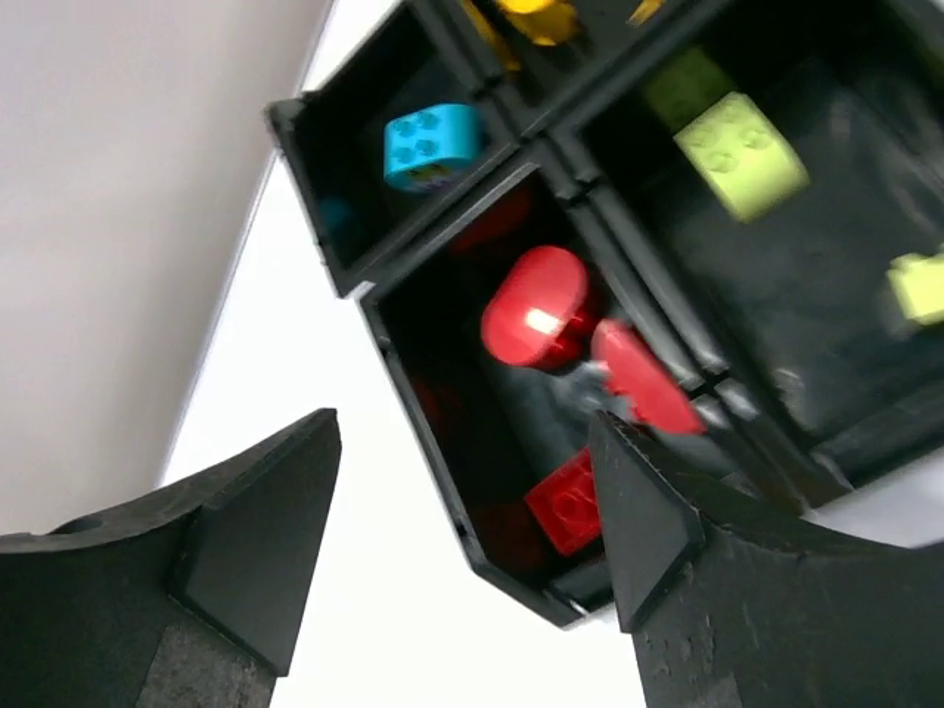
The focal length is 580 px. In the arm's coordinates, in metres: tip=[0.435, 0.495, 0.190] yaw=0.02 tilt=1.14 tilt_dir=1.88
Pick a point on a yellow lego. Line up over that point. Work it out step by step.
Yellow lego: pixel (916, 276)
Spot straight below the gripper: (647, 440)
Gap right in the image ≈ 0.110 m
Gap up in the image ≈ 0.056 m
Image right, in the arm's axes = (cos(yaw), sin(yaw)) = (cos(0.02), sin(0.02)) = (1.000, 0.020)
Image up, in the arm's axes = (-sin(yaw), cos(yaw)) = (-0.020, 1.000)
Move = gap right × image right + gap up × image up = 0.110 × (1.000, 0.020) + 0.056 × (-0.020, 1.000) = (0.109, 0.058) m
Goal = tip + move = (0.435, 0.495) + (0.109, 0.058) = (0.544, 0.553) m
Length of the move = √(0.109² + 0.058²) = 0.123 m
Lined up before the move (within 0.02 m)? 0.123 ≥ 0.02, so no
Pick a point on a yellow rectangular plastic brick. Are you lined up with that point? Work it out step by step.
Yellow rectangular plastic brick: pixel (745, 161)
Spot straight below the gripper: (647, 440)
Gap right in the image ≈ 0.056 m
Gap up in the image ≈ 0.118 m
Image right, in the arm's axes = (cos(yaw), sin(yaw)) = (cos(0.02), sin(0.02)) = (1.000, 0.020)
Image up, in the arm's axes = (-sin(yaw), cos(yaw)) = (-0.020, 1.000)
Move = gap right × image right + gap up × image up = 0.056 × (1.000, 0.020) + 0.118 × (-0.020, 1.000) = (0.054, 0.119) m
Goal = tip + move = (0.435, 0.495) + (0.054, 0.119) = (0.489, 0.614) m
Length of the move = √(0.054² + 0.119²) = 0.131 m
Lined up (within 0.02 m)? 0.131 ≥ 0.02, so no
